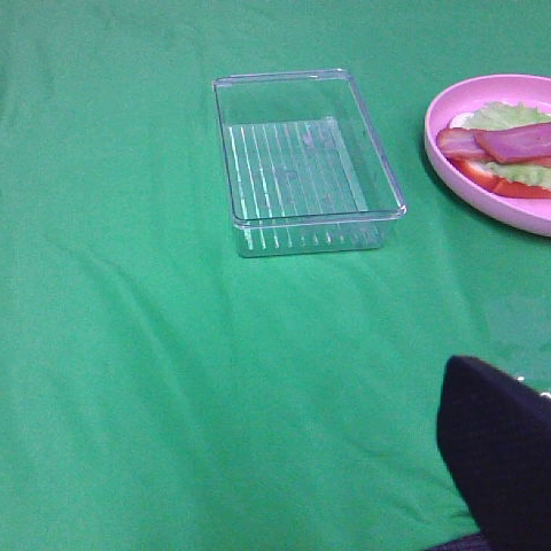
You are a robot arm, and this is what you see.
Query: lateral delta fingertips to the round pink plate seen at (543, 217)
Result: Maybe 26.5 cm right.
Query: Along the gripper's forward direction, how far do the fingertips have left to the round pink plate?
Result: Around 32.3 cm to go.
